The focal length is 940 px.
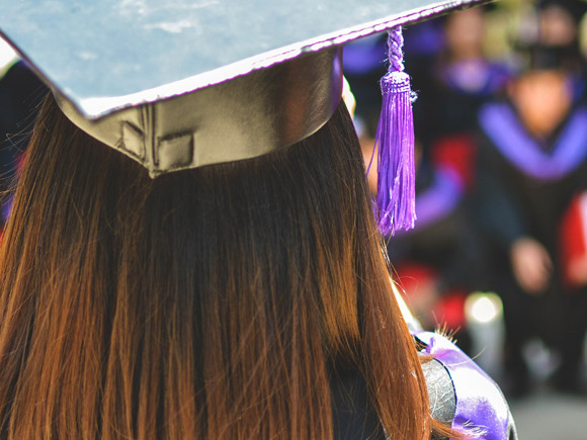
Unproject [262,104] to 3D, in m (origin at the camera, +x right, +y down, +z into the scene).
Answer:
(-0.03, -0.11, 0.92)

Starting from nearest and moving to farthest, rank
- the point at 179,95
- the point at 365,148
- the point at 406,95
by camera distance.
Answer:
1. the point at 179,95
2. the point at 406,95
3. the point at 365,148

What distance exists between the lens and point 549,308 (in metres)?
4.19

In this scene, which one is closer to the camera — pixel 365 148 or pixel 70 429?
pixel 70 429

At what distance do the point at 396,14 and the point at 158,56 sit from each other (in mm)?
228

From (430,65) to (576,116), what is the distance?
68 cm

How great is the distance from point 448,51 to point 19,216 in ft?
11.4

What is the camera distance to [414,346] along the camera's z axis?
3.28ft

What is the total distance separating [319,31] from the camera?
853mm

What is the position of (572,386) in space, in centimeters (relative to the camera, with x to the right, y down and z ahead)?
(125, 75, 423)

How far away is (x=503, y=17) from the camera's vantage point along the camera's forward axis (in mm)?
5365

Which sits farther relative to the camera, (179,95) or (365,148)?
(365,148)

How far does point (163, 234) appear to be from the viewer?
89 cm

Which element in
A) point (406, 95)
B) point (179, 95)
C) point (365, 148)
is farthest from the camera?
point (365, 148)

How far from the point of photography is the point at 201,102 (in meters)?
0.91

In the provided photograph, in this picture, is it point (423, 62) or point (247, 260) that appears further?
point (423, 62)

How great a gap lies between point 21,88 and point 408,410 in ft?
11.5

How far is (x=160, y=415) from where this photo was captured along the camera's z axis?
2.99 feet

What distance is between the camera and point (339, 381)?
971 millimetres

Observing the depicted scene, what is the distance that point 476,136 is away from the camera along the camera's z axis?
13.6ft

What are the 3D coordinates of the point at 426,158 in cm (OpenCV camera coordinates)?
(59, -27, 414)

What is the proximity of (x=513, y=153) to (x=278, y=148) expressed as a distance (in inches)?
130

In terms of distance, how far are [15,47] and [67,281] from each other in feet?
0.75
